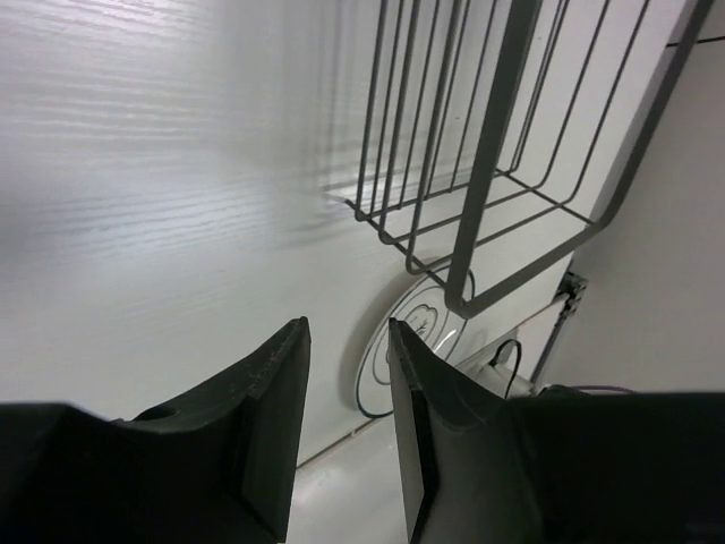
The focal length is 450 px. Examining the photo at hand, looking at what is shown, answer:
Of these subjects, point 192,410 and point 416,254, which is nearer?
point 192,410

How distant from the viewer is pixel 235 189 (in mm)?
234

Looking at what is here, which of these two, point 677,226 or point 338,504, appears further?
point 677,226

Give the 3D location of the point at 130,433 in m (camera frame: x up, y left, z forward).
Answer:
(-0.015, 0.022, 0.042)

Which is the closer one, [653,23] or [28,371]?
[28,371]

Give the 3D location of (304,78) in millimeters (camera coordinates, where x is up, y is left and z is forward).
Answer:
(101, 33, 231)

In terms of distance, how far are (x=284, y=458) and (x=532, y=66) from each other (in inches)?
15.57

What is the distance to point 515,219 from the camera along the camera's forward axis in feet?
1.70

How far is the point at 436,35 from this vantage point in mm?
285

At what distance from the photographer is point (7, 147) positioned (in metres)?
0.16

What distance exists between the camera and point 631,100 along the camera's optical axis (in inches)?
24.33

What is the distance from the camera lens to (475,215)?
19.1 cm

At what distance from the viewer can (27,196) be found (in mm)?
169

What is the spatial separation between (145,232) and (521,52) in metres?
0.18

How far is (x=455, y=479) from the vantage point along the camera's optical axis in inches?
2.14

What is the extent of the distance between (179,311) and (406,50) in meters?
0.20

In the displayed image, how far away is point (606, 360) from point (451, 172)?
0.81 metres
